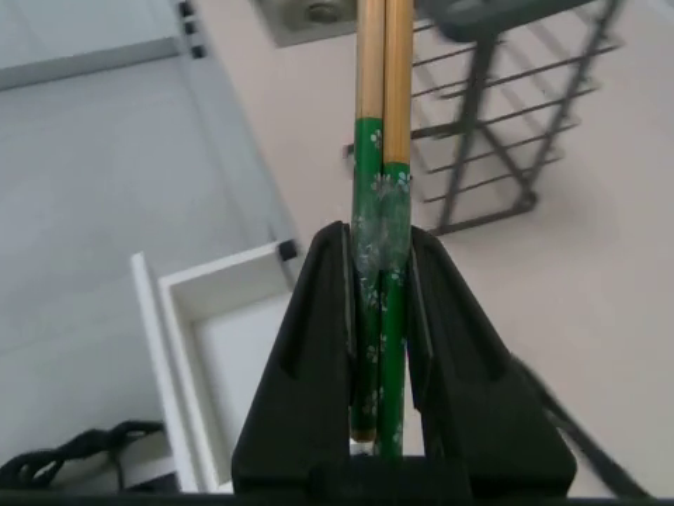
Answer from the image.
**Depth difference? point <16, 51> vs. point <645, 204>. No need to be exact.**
111 cm

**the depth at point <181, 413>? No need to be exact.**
57 cm

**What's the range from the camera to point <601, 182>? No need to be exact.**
47 cm

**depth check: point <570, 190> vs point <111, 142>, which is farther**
Point <111, 142>

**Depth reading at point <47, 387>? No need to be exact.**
112 cm

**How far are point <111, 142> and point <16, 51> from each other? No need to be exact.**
50 cm

